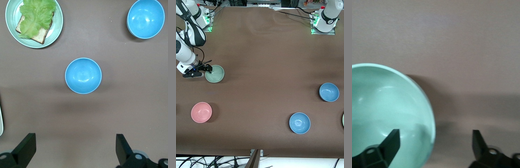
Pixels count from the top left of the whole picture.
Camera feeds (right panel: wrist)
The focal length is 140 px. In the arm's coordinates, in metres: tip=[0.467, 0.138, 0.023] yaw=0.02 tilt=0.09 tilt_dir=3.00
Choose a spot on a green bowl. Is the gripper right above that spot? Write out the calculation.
Green bowl: at (375, 105)
Spot straight below the gripper: (437, 133)
Offset right in the image ≈ -0.093 m
Offset up in the image ≈ 0.028 m
Image right, in the arm's axes = (cos(yaw), sin(yaw)) = (cos(0.02), sin(0.02)) = (1.000, 0.020)
Image up, in the arm's axes = (-sin(yaw), cos(yaw)) = (-0.020, 1.000)
Move = offset right · image right + offset up · image up = -0.093 · (1.000, 0.020) + 0.028 · (-0.020, 1.000) = (-0.094, 0.026) m
Target = tip + move = (0.467, 0.138) + (-0.094, 0.026) = (0.373, 0.164) m
Length of the move = √((-0.094)² + 0.026²) = 0.098 m
Lined up (within 0.02 m)? 0.098 ≥ 0.02, so no
